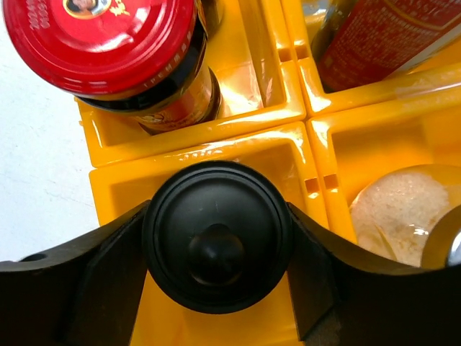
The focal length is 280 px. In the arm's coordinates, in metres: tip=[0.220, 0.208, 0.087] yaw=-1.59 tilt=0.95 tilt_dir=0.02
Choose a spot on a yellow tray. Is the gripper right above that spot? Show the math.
Yellow tray: at (439, 73)
Going straight down, the gripper lands at: (218, 208)
Error right in the image ~ 0.117 m
Error up in the image ~ 0.072 m
Image right, in the arm's axes = (cos(yaw), sin(yaw)) = (cos(-1.59), sin(-1.59)) = (-0.019, -1.000)
Image up, in the arm's axes = (-sin(yaw), cos(yaw)) = (1.000, -0.019)
Move = error right * image right + error up * image up = 0.117 * (-0.019, -1.000) + 0.072 * (1.000, -0.019) = (0.070, -0.118) m
Target = tip + move = (0.220, 0.208) + (0.070, -0.118) = (0.290, 0.090) m
Length of the move = sqrt(0.070**2 + (-0.118)**2) = 0.137 m
Lined up (within 0.02 m)? 0.137 >= 0.02, so no
